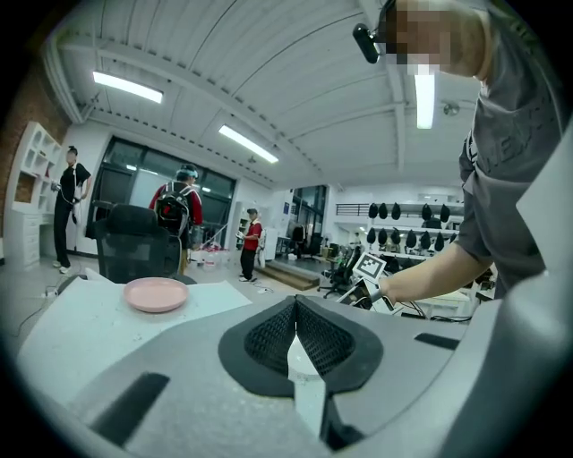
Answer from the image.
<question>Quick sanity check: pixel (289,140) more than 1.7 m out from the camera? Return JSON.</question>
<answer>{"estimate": true}</answer>
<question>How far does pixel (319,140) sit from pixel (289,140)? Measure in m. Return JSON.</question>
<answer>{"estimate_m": 0.58}</answer>
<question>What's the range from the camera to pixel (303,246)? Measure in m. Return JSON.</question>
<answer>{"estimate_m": 5.05}</answer>
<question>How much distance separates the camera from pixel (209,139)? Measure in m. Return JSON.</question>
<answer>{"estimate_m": 2.44}</answer>
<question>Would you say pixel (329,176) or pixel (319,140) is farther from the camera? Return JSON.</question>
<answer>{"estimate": "pixel (329,176)"}</answer>
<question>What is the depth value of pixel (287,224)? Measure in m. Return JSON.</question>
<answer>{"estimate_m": 5.23}</answer>
